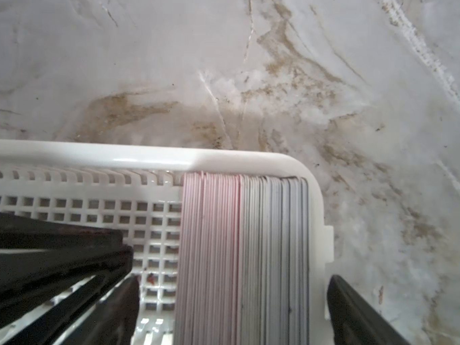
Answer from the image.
How close are the fingertips to the upright credit cards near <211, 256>, distance-wise? Roughly is fine. It measures 3 cm.
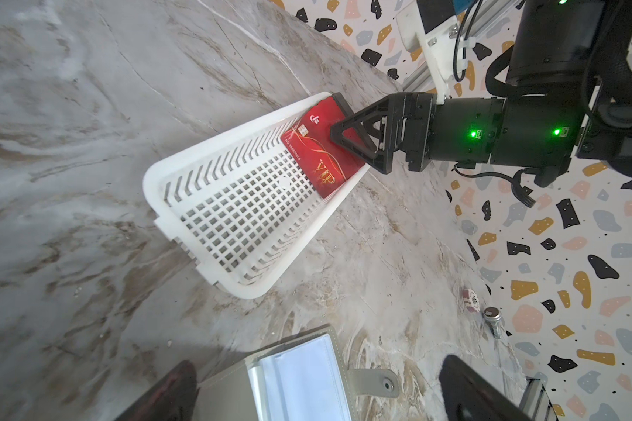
How close are the fingertips to the small chip, distance-wise? Roughly is fine. It measures 44 cm.
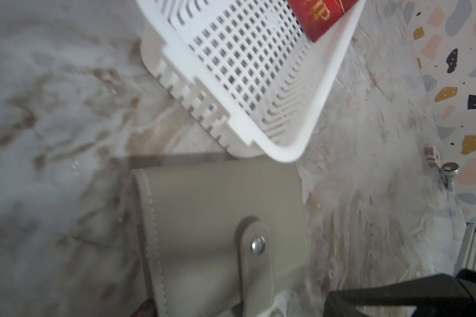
How close are the fingertips to the red credit cards near <321, 4>, distance-wise? Roughly is fine. It measures 24 cm.
